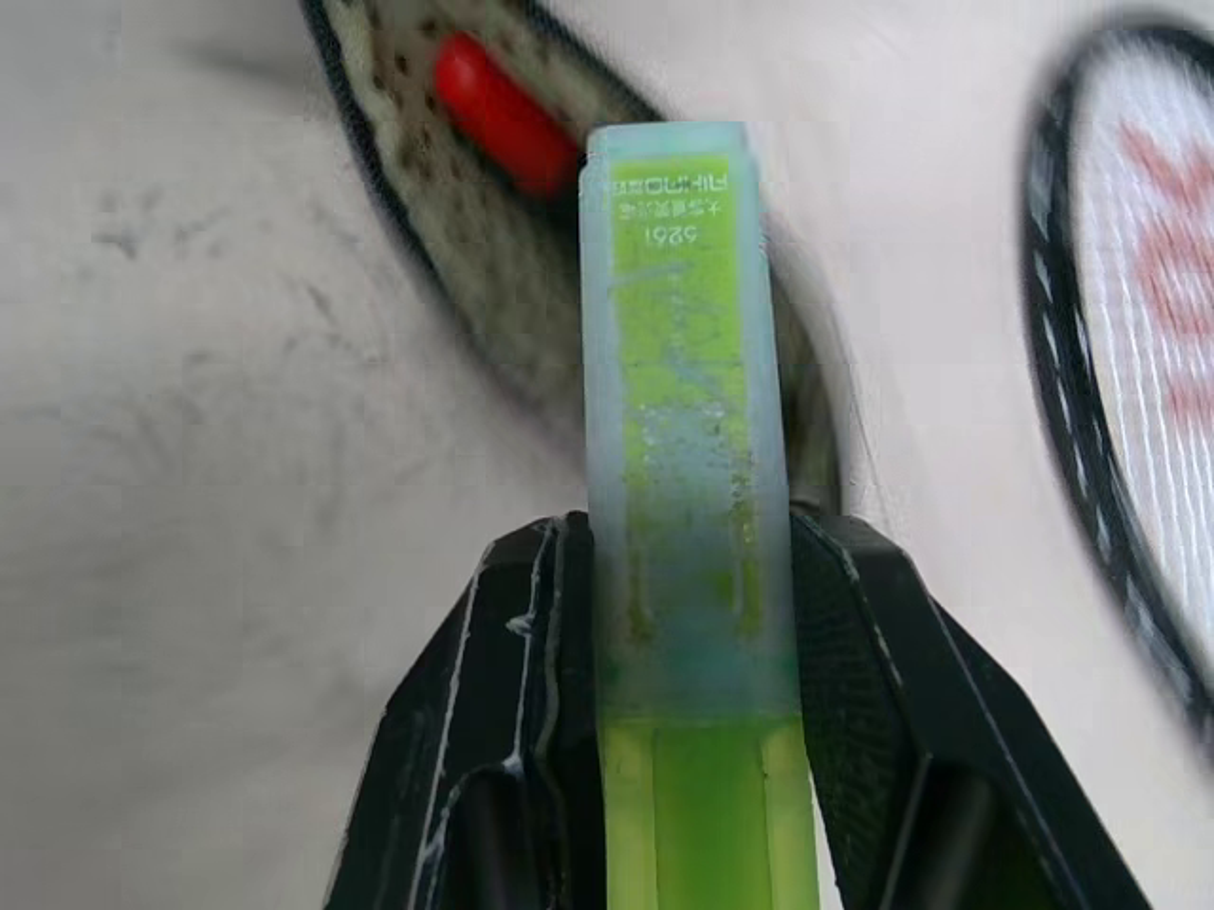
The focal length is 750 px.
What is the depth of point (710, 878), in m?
0.08
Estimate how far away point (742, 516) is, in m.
0.09
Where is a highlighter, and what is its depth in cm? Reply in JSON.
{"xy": [681, 399], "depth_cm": 9.1}
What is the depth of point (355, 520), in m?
0.19
